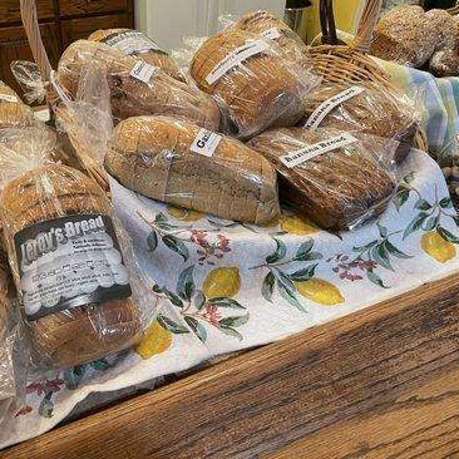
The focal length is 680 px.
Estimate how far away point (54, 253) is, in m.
0.653
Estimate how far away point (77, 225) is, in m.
0.672
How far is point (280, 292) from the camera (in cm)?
78.5
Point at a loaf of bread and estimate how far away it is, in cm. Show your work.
Pixel: (92, 257)
Opposite edges: (39, 167), (94, 358)
Apparent size = sqrt((94 - 39)**2 + (358 - 167)**2) = 199 px
Real size ~ 19.1 cm
Depth = focal length * real size / apparent size = 680 * 19.1 / 199 = 65.3 cm
